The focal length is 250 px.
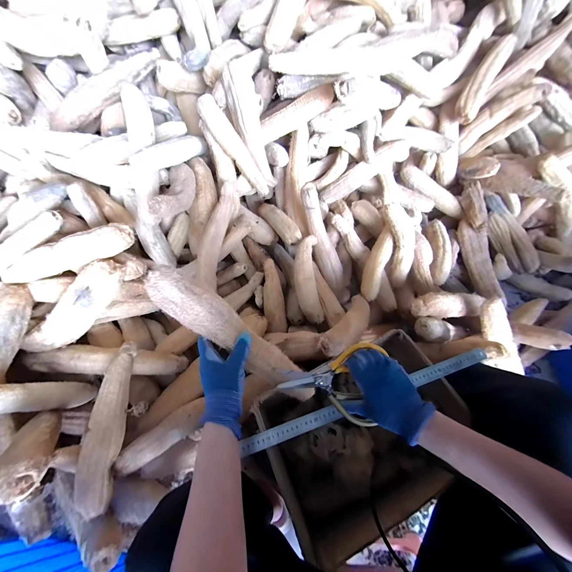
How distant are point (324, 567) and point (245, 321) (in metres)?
0.52

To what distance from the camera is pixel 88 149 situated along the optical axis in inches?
28.24

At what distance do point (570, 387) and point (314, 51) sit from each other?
1377 mm

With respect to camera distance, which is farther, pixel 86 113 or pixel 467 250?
pixel 467 250

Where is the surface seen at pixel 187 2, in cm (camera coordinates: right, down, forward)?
(-34.3, -99.2, 86.9)

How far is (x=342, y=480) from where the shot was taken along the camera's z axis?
1.782 ft

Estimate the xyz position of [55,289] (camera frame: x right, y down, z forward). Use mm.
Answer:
(-664, 9, 714)

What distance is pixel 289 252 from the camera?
1.00 m

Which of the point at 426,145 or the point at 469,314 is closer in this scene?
the point at 469,314

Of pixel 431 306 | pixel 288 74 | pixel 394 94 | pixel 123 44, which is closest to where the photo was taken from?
pixel 431 306

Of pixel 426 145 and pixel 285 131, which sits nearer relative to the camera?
pixel 285 131

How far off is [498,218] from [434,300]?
0.59 meters

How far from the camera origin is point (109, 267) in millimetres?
633

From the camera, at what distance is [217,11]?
3.021 ft

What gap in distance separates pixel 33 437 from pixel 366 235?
45.90 inches

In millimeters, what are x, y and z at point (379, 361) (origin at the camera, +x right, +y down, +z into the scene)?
(147, 118, 389)

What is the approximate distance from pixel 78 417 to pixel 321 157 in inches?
49.83

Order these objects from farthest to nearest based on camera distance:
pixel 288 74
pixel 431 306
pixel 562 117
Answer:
pixel 562 117, pixel 288 74, pixel 431 306

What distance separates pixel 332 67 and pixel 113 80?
0.71 meters

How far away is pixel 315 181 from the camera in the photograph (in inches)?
41.25

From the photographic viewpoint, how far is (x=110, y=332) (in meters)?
0.78

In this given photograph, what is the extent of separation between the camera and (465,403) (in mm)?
511

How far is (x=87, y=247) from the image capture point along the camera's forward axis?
0.64 meters
